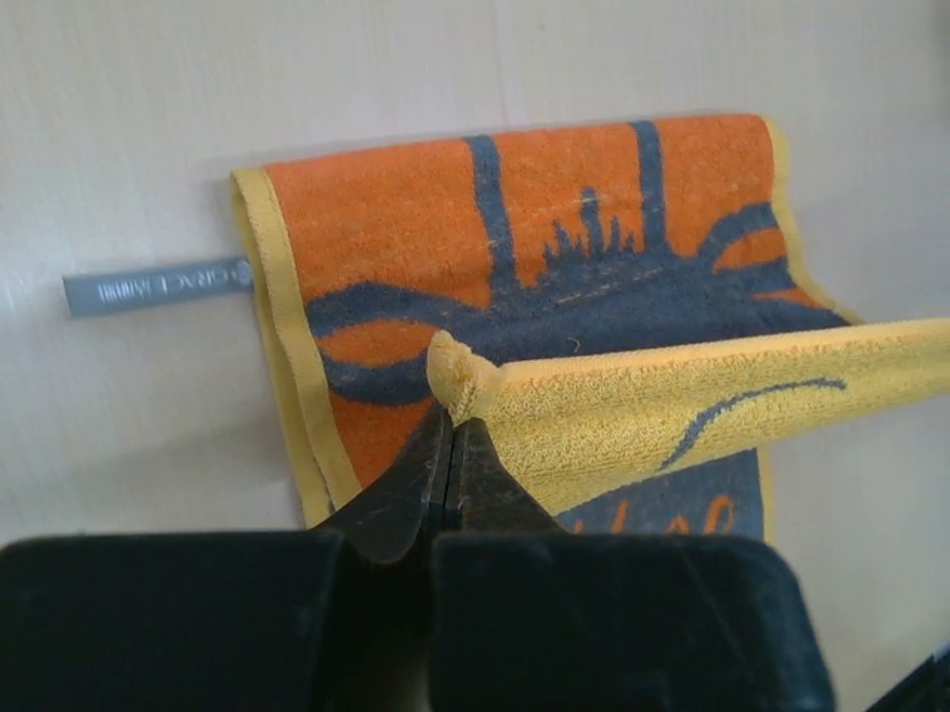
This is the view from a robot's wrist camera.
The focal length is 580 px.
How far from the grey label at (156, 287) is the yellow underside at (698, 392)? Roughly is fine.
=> 17 cm
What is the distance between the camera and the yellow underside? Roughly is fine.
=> 18 cm
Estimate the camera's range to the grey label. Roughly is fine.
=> 18 cm
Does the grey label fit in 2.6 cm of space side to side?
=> yes
